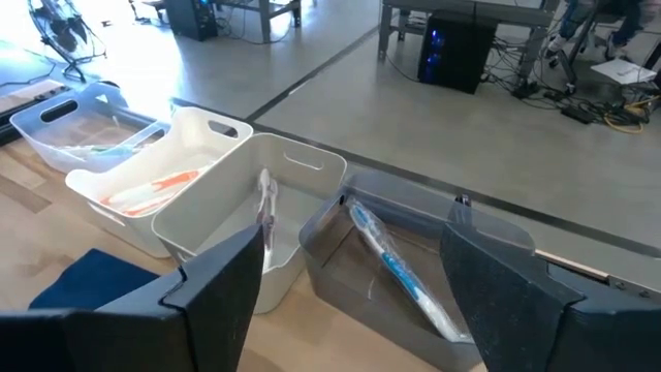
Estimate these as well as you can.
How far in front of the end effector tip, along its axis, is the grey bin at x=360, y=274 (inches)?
Something like 8.6 inches.
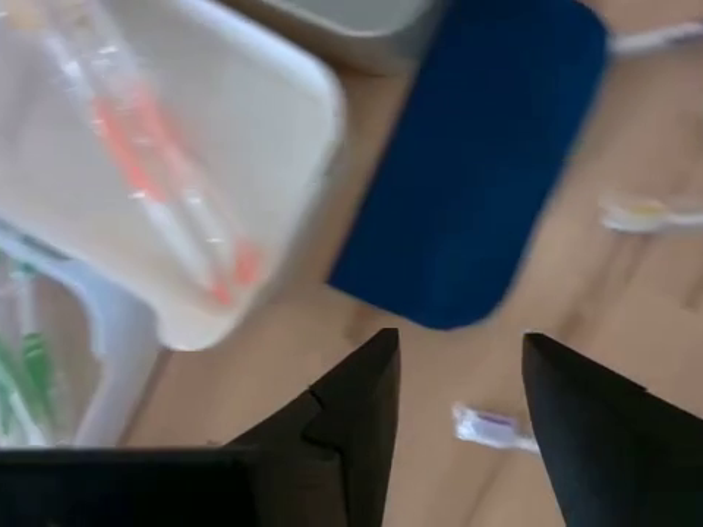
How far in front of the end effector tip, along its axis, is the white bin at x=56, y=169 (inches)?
Something like 6.6 inches.
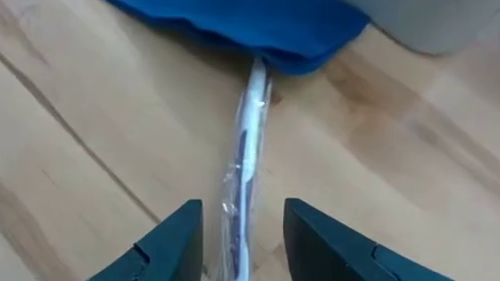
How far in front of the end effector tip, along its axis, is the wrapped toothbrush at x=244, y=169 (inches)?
Something like 1.7 inches.
